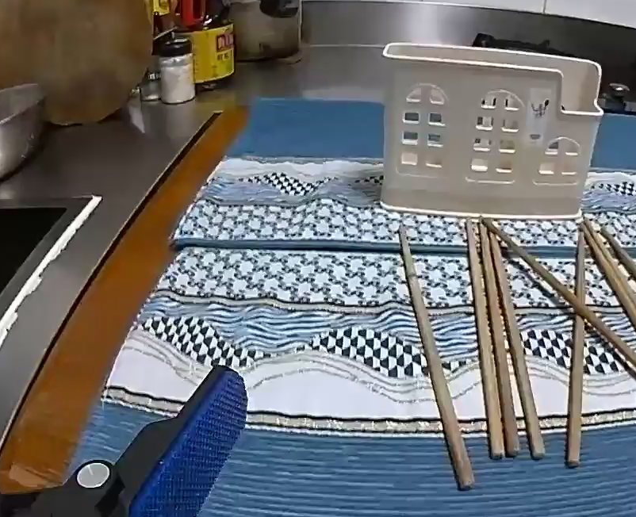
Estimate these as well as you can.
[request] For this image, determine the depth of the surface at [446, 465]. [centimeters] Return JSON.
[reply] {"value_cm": 23.8}
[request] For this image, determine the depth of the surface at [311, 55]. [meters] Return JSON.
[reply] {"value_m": 1.074}
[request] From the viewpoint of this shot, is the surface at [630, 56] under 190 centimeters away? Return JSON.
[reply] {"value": true}
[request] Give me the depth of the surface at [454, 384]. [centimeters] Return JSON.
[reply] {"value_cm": 28.2}
